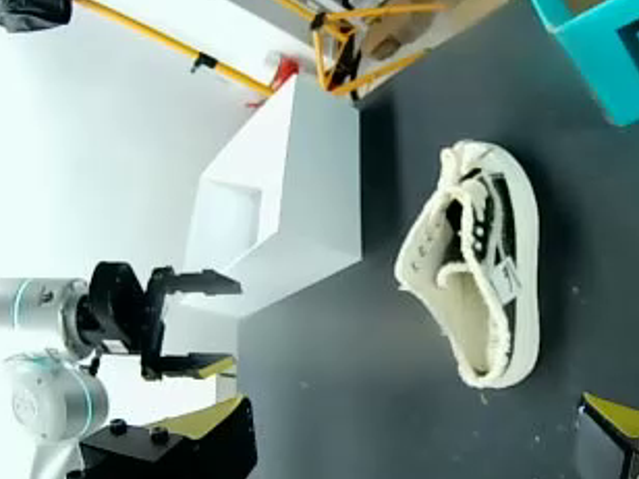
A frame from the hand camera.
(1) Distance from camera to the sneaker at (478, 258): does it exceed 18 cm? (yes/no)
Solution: yes
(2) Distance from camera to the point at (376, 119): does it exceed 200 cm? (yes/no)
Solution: no
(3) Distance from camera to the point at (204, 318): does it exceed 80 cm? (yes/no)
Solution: yes
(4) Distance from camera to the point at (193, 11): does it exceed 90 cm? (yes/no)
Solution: yes
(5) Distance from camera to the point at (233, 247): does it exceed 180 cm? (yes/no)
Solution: no
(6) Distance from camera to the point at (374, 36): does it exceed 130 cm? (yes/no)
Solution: yes
